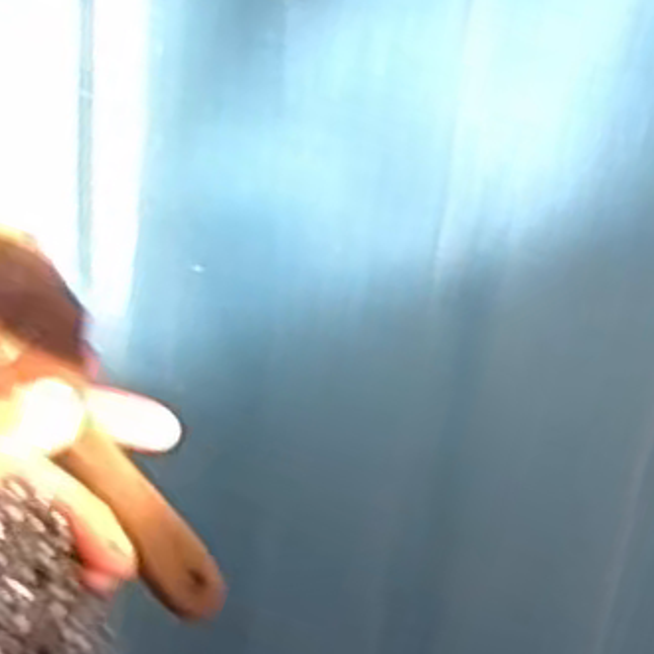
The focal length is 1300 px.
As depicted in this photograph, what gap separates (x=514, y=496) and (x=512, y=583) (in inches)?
2.88

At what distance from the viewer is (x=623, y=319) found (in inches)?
30.84

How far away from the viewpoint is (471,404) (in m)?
0.85

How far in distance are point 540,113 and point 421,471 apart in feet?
0.83

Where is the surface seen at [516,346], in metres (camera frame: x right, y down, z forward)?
(0.120, 0.013, 0.822)

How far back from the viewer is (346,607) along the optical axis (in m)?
0.91

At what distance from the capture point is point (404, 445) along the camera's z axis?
2.835 feet

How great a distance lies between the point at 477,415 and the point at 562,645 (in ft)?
0.64

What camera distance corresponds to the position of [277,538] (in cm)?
87.9

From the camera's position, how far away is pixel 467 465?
2.844ft

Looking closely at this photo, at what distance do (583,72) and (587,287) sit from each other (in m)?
0.13

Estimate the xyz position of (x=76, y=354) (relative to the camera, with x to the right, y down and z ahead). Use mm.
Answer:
(-71, 9, 378)

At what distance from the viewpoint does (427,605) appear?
91.1cm

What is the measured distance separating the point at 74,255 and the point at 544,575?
0.50m

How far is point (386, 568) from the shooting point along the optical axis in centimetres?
89.9

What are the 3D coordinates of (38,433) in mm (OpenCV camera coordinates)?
(-79, 30, 362)

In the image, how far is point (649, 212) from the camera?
0.75 m
